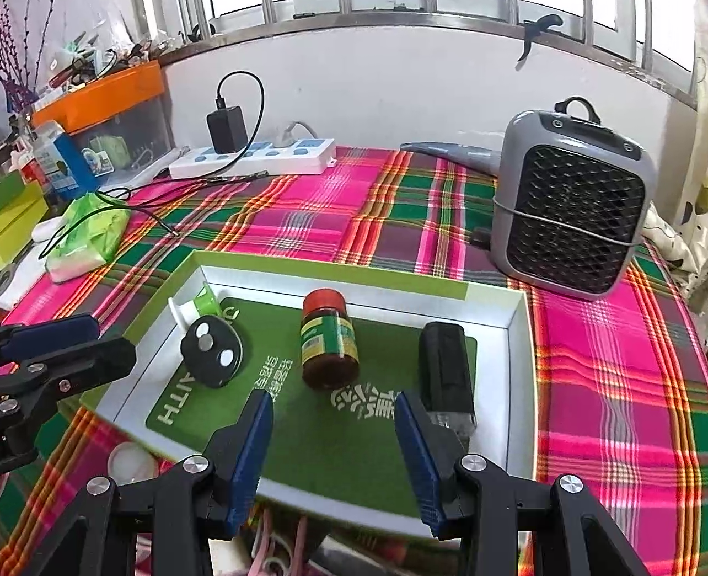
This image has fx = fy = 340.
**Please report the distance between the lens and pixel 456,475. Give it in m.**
0.07m

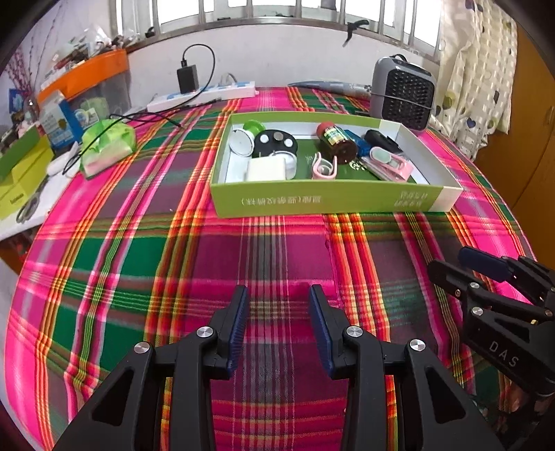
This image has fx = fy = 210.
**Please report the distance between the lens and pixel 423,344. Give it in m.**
0.06m

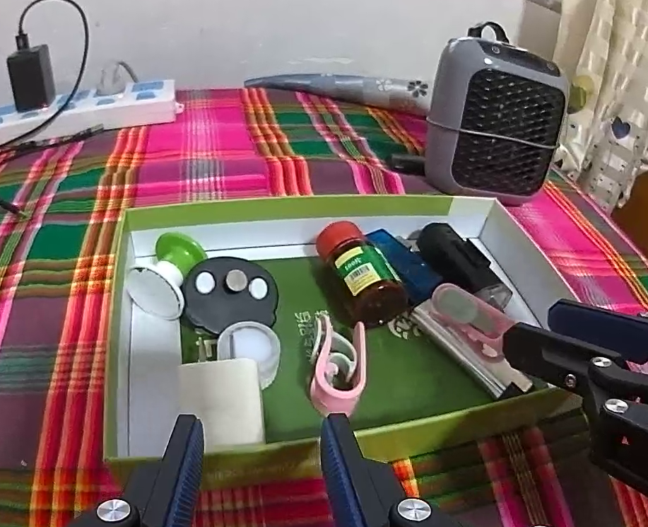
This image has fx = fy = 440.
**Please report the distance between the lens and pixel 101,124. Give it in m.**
0.37m

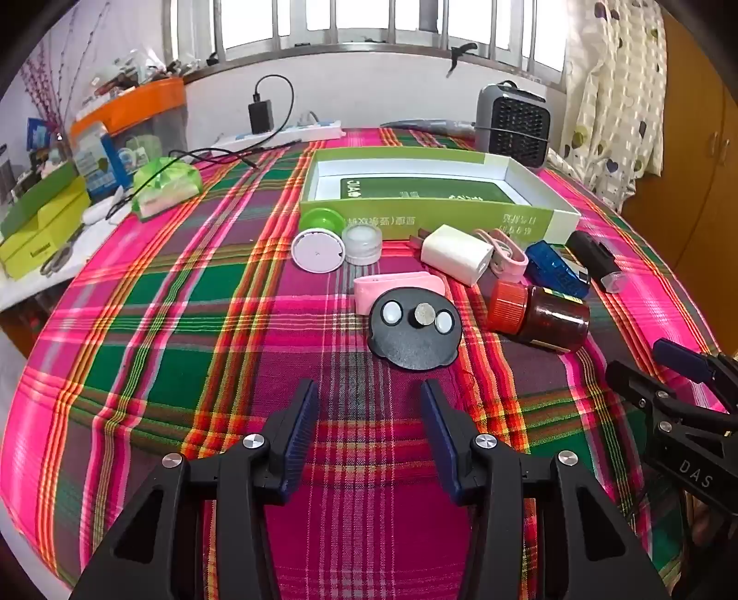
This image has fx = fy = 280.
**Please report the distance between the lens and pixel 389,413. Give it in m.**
0.12m

